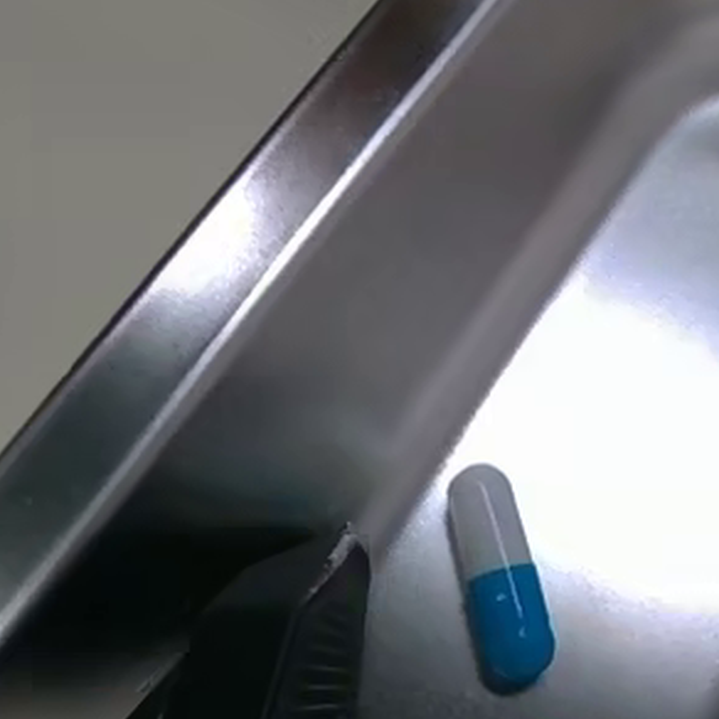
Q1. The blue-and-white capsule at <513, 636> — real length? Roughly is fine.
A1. 24 mm.

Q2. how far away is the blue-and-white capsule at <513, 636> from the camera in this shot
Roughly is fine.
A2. 97 mm.

